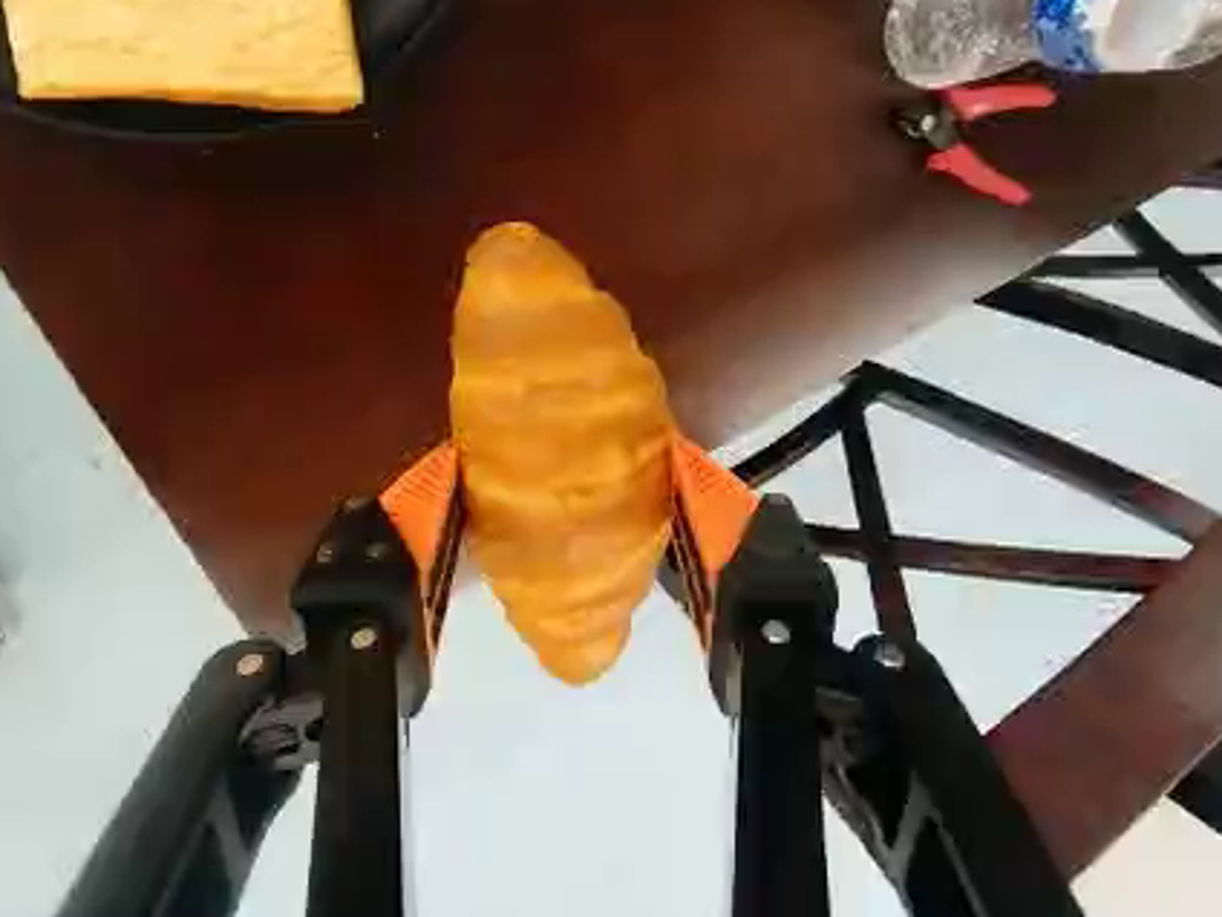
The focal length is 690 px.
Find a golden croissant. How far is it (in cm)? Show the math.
Position in the image: (560, 419)
Endpoints: (459, 452), (667, 452)
Size in the image = 667 − 459 = 208 px
Physical size ≈ 5.5 cm
Depth = focal length × physical size / size in the image = 690 × 5.5 / 208 = 18.2 cm
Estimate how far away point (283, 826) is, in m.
1.15
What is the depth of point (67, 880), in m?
1.03
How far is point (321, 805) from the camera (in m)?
0.10
